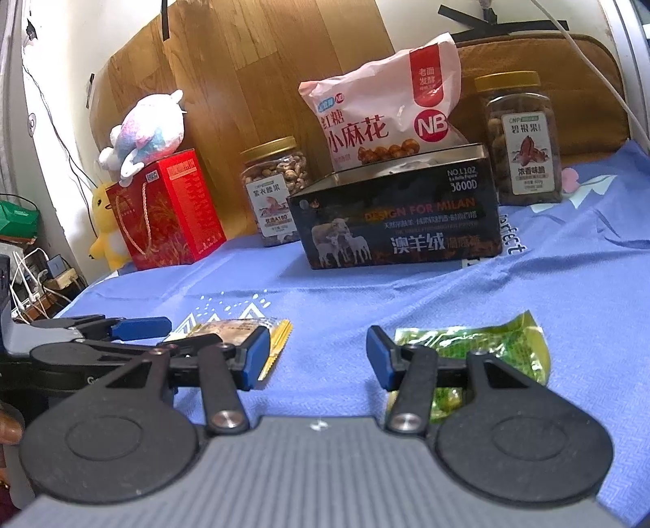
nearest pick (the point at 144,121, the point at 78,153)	The point at 144,121
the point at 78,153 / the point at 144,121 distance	0.521 m
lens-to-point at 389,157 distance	0.363 m
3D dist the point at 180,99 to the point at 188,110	0.032 m
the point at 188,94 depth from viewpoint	0.498 m
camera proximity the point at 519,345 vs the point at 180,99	The point at 519,345
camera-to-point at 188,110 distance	0.515 m
